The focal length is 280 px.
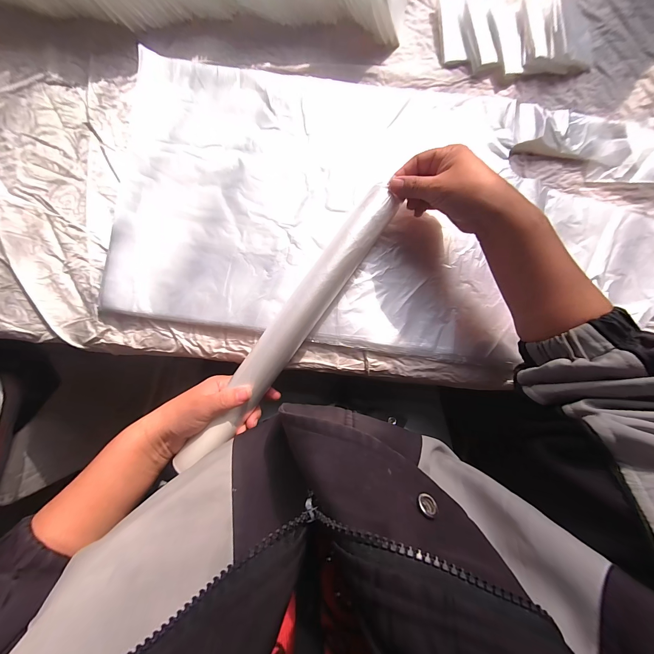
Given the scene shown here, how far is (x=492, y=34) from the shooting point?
1.118 ft

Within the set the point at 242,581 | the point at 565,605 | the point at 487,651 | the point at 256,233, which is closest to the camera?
the point at 487,651

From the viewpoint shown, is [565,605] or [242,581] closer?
[242,581]

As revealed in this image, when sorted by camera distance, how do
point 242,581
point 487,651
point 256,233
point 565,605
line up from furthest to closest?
point 256,233
point 565,605
point 242,581
point 487,651

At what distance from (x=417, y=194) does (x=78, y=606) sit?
38.1 cm

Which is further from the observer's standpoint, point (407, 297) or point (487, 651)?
point (407, 297)

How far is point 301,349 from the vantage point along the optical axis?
336 mm

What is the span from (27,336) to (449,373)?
51.1cm

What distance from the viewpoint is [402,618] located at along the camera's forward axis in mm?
104

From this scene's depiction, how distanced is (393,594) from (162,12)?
57.7 cm

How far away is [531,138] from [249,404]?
1.456 ft

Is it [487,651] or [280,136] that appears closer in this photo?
[487,651]

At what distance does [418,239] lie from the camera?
33.4 centimetres

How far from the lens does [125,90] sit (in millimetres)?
342

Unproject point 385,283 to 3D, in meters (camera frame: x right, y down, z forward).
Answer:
(0.069, -0.051, 0.333)

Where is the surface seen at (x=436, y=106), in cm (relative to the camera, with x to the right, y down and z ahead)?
(13.2, -26.5, 33.9)

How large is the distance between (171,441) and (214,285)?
0.563ft

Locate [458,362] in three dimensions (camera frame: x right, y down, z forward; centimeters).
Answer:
(15.3, 4.1, 32.9)

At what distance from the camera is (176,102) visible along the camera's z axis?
1.104 feet

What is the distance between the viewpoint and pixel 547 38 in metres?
0.33

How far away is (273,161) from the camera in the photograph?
13.31 inches

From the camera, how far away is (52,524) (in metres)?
0.24

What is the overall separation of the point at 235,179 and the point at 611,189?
458 millimetres
